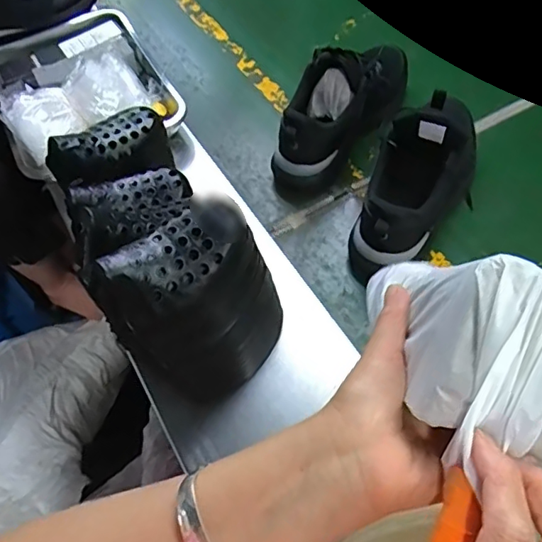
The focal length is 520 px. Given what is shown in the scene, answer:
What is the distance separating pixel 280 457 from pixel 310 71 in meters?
0.625

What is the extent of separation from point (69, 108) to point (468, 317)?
677mm

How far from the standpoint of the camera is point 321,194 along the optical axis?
774 mm

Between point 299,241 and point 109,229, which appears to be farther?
point 299,241

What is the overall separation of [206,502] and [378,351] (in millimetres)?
115

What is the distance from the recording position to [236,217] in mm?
489

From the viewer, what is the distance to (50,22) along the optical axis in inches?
35.45

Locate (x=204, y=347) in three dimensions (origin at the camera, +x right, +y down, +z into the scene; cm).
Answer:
(-6.7, 7.7, 52.2)

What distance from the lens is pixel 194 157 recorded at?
0.805 m

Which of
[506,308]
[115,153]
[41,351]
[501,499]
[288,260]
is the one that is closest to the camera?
[501,499]

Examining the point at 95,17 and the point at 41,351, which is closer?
the point at 95,17

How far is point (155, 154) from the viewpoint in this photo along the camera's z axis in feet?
2.217

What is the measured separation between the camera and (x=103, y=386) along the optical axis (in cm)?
99.8

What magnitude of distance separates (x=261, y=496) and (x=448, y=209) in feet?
1.803

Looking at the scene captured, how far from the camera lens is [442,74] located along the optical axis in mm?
920

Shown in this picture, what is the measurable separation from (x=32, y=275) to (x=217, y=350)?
1.850 ft

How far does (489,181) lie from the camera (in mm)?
753

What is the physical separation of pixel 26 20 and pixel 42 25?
0.037 metres

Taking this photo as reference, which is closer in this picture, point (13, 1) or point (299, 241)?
point (299, 241)

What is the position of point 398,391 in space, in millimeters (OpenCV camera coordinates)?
(64, 61, 261)

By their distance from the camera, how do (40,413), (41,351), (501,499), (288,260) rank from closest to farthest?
1. (501,499)
2. (288,260)
3. (40,413)
4. (41,351)

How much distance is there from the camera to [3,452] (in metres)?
0.845

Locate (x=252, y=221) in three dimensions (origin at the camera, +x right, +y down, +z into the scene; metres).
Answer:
(-0.025, -0.069, 0.727)
